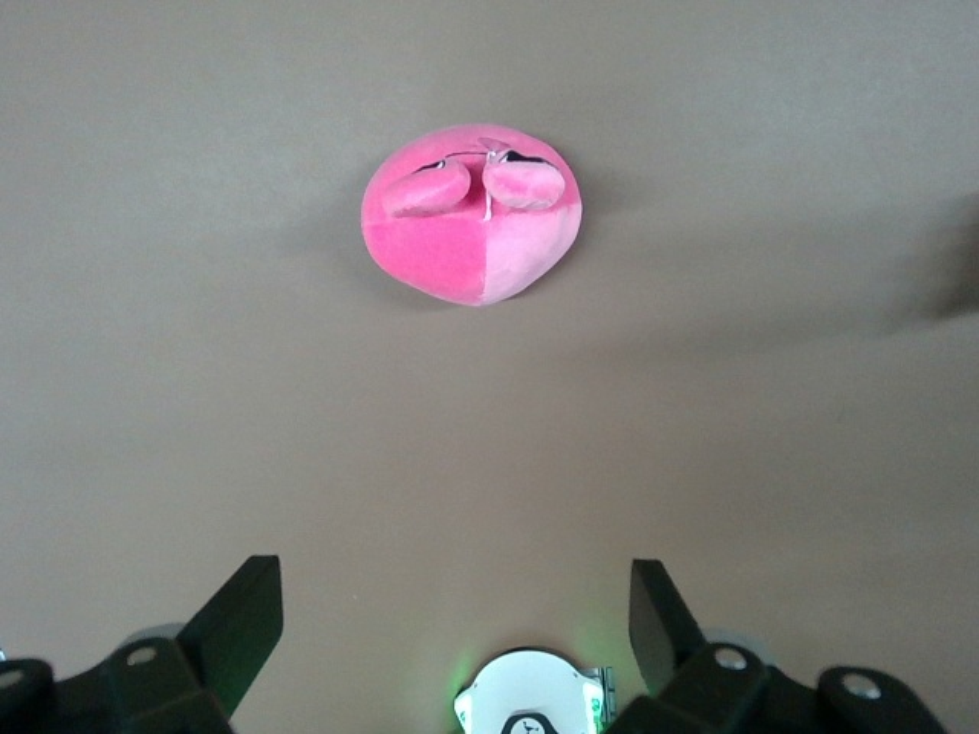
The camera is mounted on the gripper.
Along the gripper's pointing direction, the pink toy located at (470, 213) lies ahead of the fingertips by 10.6 in.
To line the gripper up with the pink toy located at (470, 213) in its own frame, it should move 0.3 in to the left and 6.0 in up.
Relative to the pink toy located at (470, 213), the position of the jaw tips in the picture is lower.
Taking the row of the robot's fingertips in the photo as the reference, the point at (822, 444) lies above it.
